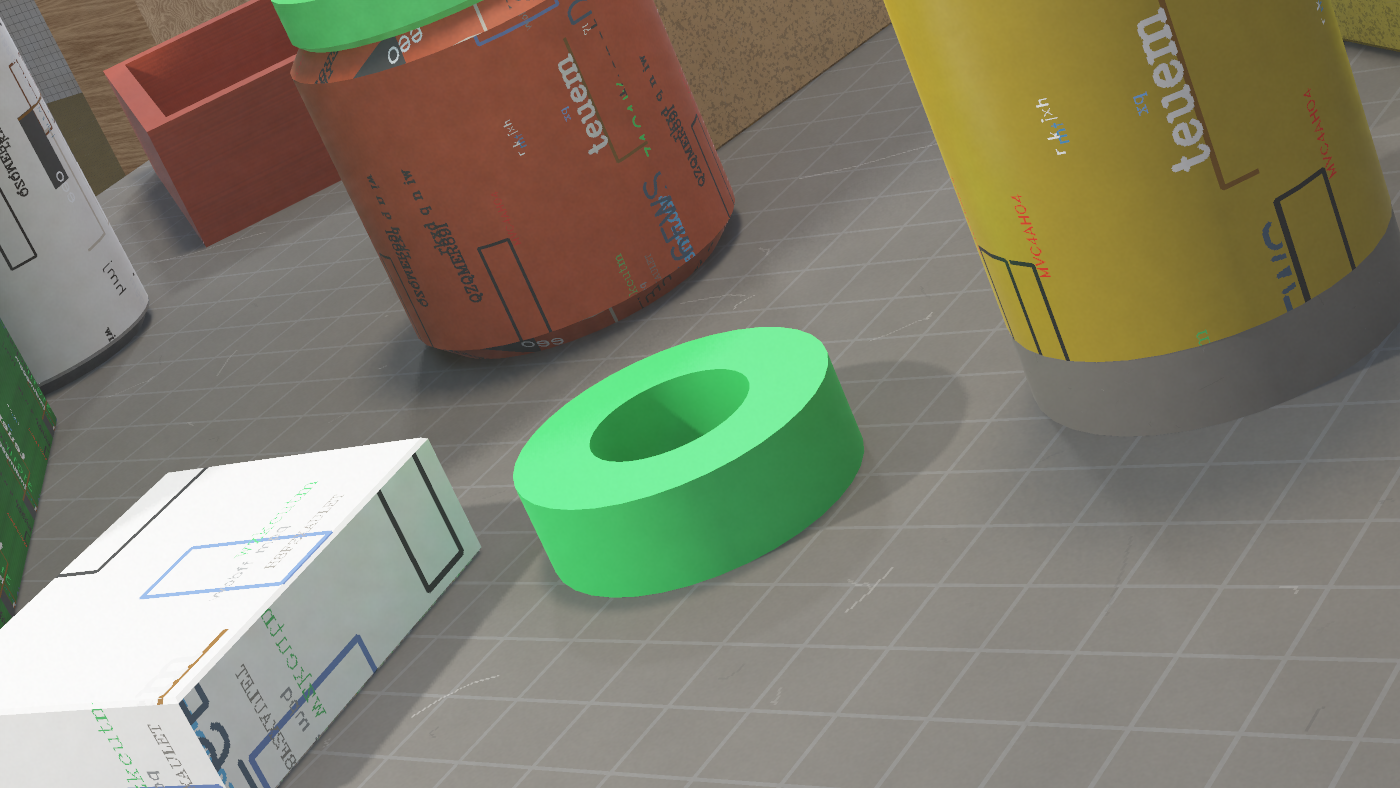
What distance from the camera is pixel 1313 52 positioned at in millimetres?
395

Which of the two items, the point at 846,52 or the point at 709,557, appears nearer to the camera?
the point at 709,557

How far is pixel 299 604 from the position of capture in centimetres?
43.3

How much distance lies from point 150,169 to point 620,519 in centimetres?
49.3

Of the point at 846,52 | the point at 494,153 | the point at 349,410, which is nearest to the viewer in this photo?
the point at 494,153

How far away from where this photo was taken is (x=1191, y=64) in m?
0.38

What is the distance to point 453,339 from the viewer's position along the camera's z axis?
1.852 feet

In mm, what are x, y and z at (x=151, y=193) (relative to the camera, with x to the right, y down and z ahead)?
(-189, -69, 842)

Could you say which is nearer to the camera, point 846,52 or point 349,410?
point 349,410

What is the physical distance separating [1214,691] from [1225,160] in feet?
0.30

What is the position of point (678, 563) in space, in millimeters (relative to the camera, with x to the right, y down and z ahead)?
(-4, 30, 430)

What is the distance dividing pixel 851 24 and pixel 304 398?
188mm

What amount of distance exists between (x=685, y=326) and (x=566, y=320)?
1.14 inches

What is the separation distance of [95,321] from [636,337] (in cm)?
20.5

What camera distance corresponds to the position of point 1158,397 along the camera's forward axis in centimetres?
41.0

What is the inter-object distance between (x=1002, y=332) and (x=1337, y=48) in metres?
0.10

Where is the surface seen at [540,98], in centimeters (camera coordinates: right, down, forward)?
(-3.5, -6.5, 53.3)

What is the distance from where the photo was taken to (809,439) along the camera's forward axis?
17.05 inches

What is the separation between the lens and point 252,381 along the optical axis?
0.62m

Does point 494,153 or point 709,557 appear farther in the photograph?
point 494,153

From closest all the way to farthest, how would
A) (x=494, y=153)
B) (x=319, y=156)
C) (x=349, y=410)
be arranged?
(x=494, y=153)
(x=349, y=410)
(x=319, y=156)

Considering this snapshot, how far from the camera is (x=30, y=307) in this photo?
26.36 inches

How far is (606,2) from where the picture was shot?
21.30 inches
